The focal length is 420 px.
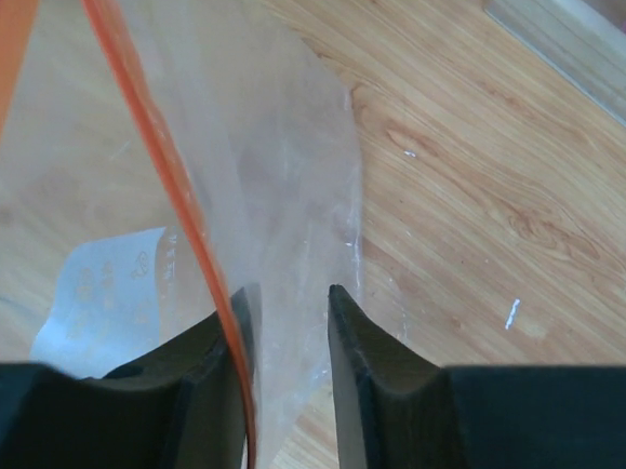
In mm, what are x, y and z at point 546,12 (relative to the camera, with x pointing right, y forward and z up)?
(179, 322, 170)

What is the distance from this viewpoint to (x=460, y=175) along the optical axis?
0.349 metres

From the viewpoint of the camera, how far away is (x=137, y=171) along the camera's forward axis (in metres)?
0.337

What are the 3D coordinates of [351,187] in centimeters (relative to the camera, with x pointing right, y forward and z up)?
(3.2, 34.3, 3.8)

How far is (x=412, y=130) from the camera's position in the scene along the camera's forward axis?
35.1cm

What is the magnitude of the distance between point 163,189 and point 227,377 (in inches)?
10.93

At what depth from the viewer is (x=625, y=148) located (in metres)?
0.358

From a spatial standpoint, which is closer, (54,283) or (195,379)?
(195,379)

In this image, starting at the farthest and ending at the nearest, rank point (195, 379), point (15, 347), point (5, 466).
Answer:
point (15, 347)
point (195, 379)
point (5, 466)

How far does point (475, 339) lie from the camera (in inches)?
13.32

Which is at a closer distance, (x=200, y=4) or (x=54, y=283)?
(x=54, y=283)

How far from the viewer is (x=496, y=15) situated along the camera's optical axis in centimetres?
35.6

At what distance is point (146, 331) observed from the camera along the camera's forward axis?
325mm

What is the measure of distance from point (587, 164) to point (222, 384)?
381 mm

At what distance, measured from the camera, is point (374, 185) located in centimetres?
34.5

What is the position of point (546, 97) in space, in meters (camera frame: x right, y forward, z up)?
(0.199, 0.358, 0.117)

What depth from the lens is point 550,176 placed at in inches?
13.89

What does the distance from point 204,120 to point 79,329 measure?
192 mm

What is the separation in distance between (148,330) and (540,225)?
0.329 metres

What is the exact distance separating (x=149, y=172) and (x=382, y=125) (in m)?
0.193

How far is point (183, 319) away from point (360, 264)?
147 millimetres

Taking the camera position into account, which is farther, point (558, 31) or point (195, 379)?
point (558, 31)

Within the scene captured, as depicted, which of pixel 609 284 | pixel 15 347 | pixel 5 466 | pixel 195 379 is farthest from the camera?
pixel 609 284
